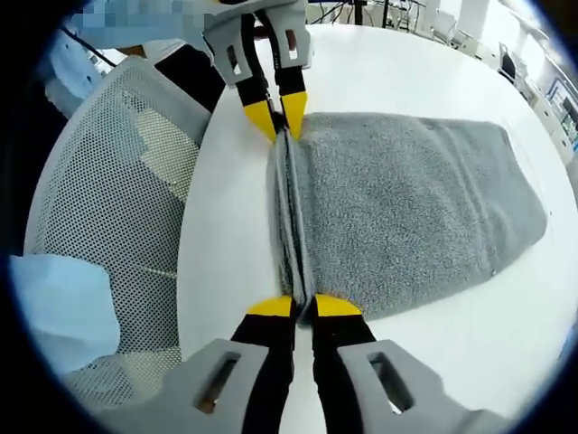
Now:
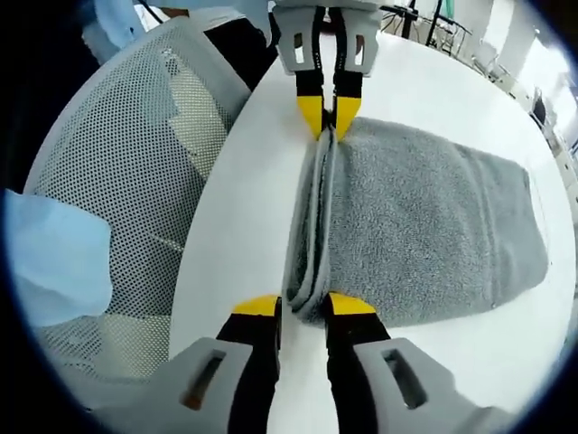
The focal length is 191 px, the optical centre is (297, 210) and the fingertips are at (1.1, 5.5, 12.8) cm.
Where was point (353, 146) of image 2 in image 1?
[312, 145]
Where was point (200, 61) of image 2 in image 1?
[158, 95]
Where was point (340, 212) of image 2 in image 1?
[310, 213]
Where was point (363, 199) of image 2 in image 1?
[329, 196]
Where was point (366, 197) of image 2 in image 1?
[331, 194]
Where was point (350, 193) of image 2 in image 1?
[316, 193]
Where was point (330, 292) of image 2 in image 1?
[316, 293]
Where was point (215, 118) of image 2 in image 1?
[183, 146]
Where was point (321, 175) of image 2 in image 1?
[286, 180]
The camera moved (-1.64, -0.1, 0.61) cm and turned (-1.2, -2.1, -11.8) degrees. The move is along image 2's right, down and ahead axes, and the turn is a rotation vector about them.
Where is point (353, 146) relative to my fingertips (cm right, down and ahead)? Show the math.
Match in image 1: (312, 145)
Lens distortion: too large to triangulate
Estimated depth ≈ 15.5 cm
Right of the camera ≈ 4.9 cm
Down from the camera ≈ -5.6 cm
From the fingertips = (right, down, depth) − fingertips = (4.9, -5.6, 15.5) − (1.1, 5.5, 12.8) = (3.8, -11.1, 2.7) cm
Between the fingers? no
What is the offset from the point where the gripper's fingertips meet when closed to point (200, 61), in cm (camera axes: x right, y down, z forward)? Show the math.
Match in image 1: (158, 95)
Lens distortion: too large to triangulate
Estimated depth ≈ 15.2 cm
Right of the camera ≈ -11.5 cm
Down from the camera ≈ -17.7 cm
From the fingertips = (right, down, depth) − fingertips = (-11.5, -17.7, 15.2) − (1.1, 5.5, 12.8) = (-12.6, -23.2, 2.4) cm
Between the fingers? no
